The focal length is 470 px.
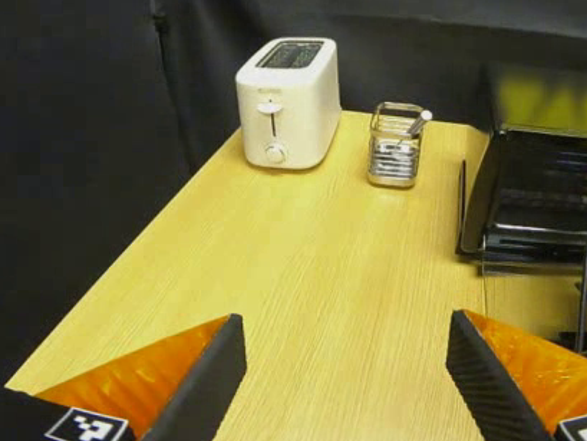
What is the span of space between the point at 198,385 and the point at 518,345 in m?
0.091

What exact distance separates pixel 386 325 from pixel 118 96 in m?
0.719

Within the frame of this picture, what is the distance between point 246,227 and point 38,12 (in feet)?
1.786

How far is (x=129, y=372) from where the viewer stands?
11.8 cm

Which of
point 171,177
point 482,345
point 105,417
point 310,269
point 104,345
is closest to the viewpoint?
point 105,417

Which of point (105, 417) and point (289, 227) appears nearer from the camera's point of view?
point (105, 417)

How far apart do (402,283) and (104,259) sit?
2.411 feet

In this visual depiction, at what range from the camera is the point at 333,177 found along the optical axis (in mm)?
666

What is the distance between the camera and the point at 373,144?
2.030ft

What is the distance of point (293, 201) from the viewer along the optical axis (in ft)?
2.045

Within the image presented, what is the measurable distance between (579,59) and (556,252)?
51.4cm

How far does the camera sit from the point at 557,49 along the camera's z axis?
70.7 cm

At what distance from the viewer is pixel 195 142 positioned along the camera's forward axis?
3.489ft

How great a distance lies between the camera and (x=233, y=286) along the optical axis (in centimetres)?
50.6

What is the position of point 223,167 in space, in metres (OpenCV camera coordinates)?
(-0.108, -0.089, 0.693)

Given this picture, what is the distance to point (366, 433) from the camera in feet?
1.184

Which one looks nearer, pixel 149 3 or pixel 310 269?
pixel 310 269

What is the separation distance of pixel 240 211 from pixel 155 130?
1.599 feet

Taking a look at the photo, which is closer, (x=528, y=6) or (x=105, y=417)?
(x=105, y=417)

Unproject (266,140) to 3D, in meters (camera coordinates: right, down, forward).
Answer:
(-0.040, -0.129, 0.646)

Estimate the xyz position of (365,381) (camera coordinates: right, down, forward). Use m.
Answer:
(0.060, 0.174, 0.405)

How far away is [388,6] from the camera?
0.766m

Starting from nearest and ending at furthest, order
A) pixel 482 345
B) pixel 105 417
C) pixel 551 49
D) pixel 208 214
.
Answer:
1. pixel 105 417
2. pixel 482 345
3. pixel 208 214
4. pixel 551 49
